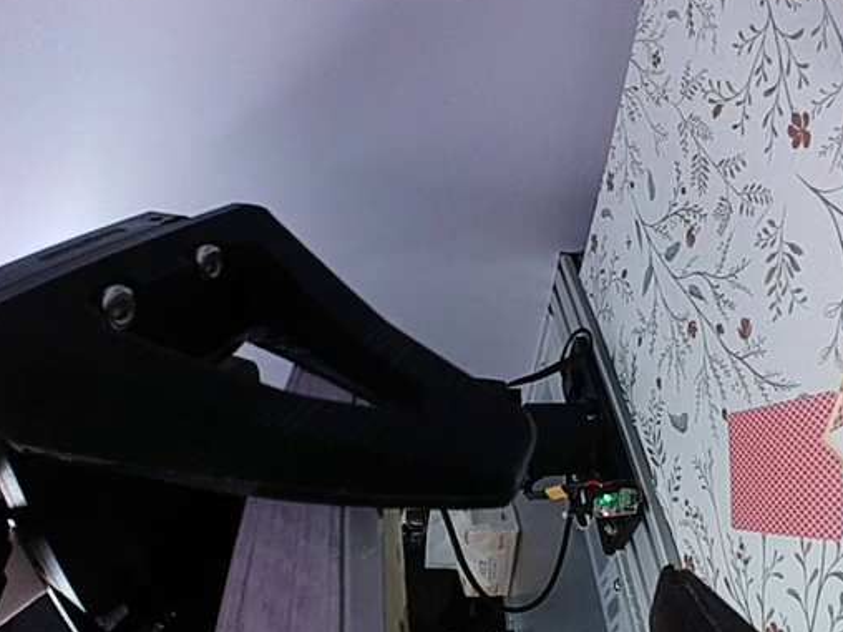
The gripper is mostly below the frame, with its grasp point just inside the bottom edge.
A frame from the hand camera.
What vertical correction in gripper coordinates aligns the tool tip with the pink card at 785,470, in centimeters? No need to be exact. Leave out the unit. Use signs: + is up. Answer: -7
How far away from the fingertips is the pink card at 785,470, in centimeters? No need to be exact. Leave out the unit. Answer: 20
